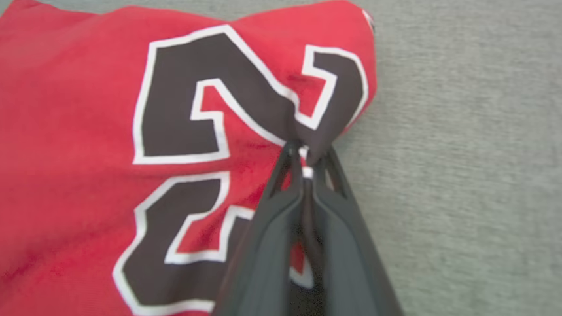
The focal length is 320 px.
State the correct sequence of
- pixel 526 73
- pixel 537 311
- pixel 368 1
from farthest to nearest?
pixel 368 1 → pixel 526 73 → pixel 537 311

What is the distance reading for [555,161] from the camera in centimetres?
10.9

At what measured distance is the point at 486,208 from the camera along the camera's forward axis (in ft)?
0.36

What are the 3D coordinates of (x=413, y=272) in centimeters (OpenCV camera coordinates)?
(4.5, 3.9, 10.8)

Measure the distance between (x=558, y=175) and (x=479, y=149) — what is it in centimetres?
2.9

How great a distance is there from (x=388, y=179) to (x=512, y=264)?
49mm

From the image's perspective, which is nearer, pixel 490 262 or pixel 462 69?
pixel 490 262

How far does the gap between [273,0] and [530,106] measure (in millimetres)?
129

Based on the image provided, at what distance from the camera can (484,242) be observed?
106 mm

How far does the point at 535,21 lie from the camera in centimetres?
13.1

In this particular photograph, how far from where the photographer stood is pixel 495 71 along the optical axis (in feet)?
0.41

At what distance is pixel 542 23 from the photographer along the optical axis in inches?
5.13

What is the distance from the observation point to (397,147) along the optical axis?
0.401ft

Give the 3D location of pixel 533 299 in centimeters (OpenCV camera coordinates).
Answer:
(8.2, 4.6, 9.8)

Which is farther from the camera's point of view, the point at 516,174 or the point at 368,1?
the point at 368,1

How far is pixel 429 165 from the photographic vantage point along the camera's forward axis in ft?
0.39

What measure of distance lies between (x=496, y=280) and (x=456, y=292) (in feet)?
0.05

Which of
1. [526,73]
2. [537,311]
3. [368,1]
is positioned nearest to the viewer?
[537,311]

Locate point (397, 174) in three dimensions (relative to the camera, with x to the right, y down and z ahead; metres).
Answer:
(0.044, 0.006, 0.119)

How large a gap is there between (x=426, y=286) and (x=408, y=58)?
92 millimetres

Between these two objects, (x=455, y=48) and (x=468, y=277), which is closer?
(x=468, y=277)

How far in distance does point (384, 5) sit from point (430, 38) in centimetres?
2.9

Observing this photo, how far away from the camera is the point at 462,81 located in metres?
0.13
